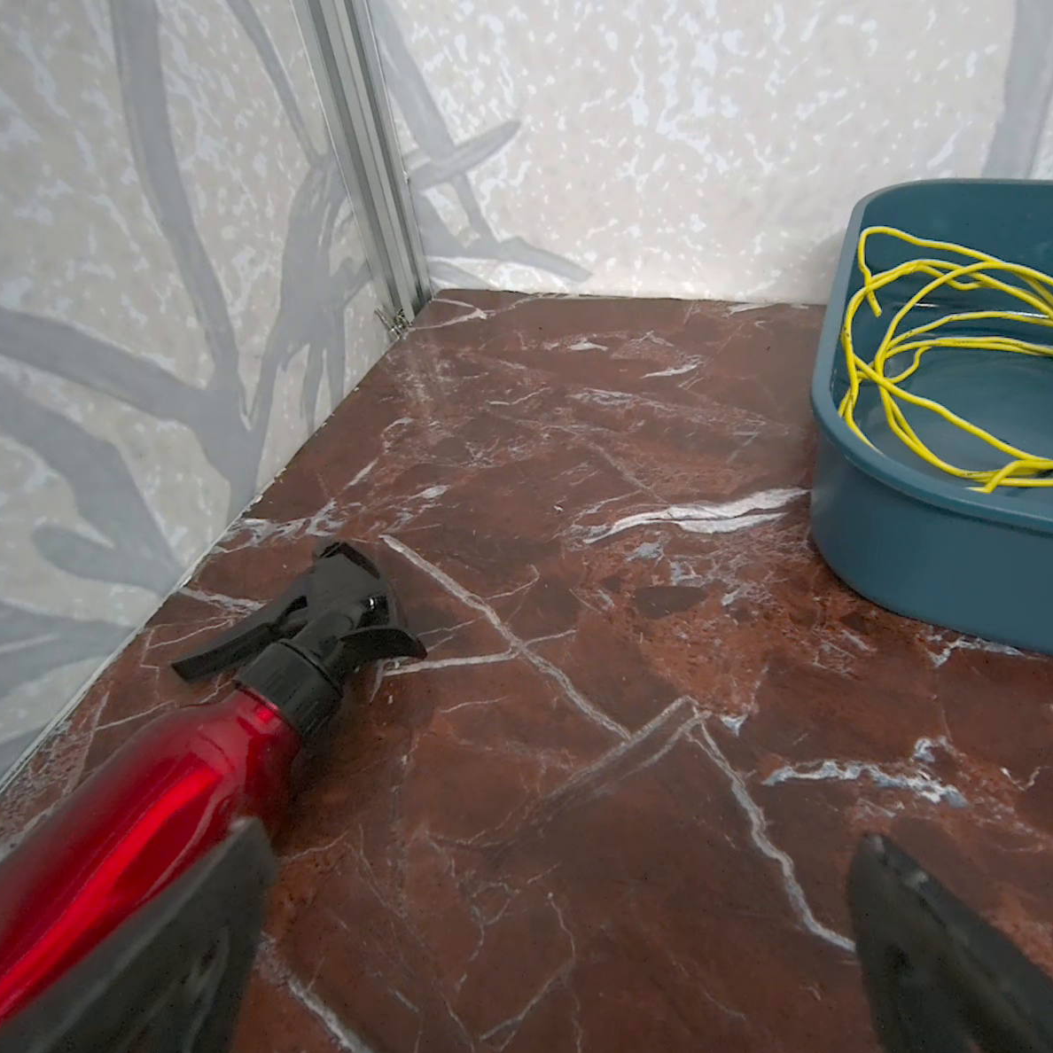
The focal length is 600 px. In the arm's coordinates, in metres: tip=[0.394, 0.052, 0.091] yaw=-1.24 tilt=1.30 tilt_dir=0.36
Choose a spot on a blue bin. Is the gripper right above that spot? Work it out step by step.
Blue bin: pixel (1042, 589)
Going straight down, the gripper lands at: (581, 1005)
Error right in the picture ≈ 0.139 m
Error up in the picture ≈ 0.080 m
Picture right, in the arm's axes = (cos(yaw), sin(yaw)) = (cos(-1.24), sin(-1.24)) = (0.325, -0.946)
Picture up, in the arm's axes = (-sin(yaw), cos(yaw)) = (0.946, 0.325)
Move = error right × picture right + error up × picture up = 0.139 × (0.325, -0.946) + 0.080 × (0.946, 0.325) = (0.121, -0.105) m
Target = tip + move = (0.394, 0.052) + (0.121, -0.105) = (0.515, -0.053) m
Length of the move = √(0.121² + (-0.105)²) = 0.160 m
Lined up (within 0.02 m)? 0.160 ≥ 0.02, so no
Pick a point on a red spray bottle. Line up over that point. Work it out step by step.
Red spray bottle: pixel (121, 819)
Going straight down, the gripper lands at: (581, 1005)
Error right in the picture ≈ -0.114 m
Error up in the picture ≈ 0.032 m
Picture right, in the arm's axes = (cos(yaw), sin(yaw)) = (cos(-1.24), sin(-1.24)) = (0.325, -0.946)
Picture up, in the arm's axes = (-sin(yaw), cos(yaw)) = (0.946, 0.325)
Move = error right × picture right + error up × picture up = -0.114 × (0.325, -0.946) + 0.032 × (0.946, 0.325) = (-0.007, 0.118) m
Target = tip + move = (0.394, 0.052) + (-0.007, 0.118) = (0.387, 0.170) m
Length of the move = √((-0.007)² + 0.118²) = 0.118 m
Lined up already (within 0.02 m)? 0.118 ≥ 0.02, so no
